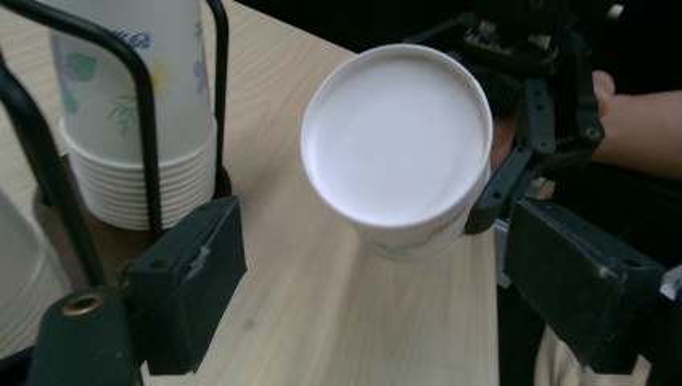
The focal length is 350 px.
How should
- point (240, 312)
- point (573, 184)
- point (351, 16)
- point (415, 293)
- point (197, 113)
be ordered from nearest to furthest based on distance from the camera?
1. point (197, 113)
2. point (240, 312)
3. point (415, 293)
4. point (573, 184)
5. point (351, 16)

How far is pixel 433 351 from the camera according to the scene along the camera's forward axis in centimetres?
21.3

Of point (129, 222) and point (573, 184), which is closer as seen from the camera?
point (129, 222)

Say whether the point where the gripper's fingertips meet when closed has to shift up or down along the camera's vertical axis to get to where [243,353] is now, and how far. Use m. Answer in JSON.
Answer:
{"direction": "down", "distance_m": 0.076}

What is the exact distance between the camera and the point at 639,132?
0.988 ft

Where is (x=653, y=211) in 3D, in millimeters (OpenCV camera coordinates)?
(324, 19, 359)

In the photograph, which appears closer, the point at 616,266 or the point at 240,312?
the point at 616,266

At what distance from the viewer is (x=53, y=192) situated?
0.113 meters

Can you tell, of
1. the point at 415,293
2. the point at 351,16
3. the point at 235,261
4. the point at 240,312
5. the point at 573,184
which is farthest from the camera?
the point at 351,16

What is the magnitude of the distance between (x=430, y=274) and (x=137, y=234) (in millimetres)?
193

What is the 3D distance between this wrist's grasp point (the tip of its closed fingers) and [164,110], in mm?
106

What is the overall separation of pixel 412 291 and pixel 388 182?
16.1 centimetres

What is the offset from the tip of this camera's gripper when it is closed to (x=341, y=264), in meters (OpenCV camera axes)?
(-0.009, 0.041, 0.124)

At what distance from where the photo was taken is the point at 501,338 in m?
0.315

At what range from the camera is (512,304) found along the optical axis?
0.354 metres

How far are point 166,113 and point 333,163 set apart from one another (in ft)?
0.313

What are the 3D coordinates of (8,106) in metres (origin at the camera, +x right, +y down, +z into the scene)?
(-0.089, -0.023, 0.093)

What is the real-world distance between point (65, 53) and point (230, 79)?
0.227 metres

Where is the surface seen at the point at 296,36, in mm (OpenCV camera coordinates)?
(-60, -211, 467)

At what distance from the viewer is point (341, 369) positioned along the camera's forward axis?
0.625 ft

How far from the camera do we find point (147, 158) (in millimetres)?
148

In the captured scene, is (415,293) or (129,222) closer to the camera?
(129,222)

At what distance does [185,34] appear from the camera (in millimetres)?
143

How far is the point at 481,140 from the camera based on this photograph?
0.306 ft

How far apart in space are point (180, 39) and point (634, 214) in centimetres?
45.1

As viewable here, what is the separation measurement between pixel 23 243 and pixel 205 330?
0.308 feet

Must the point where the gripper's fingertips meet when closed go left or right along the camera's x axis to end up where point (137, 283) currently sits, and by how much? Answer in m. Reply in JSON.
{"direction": "left", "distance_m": 0.047}
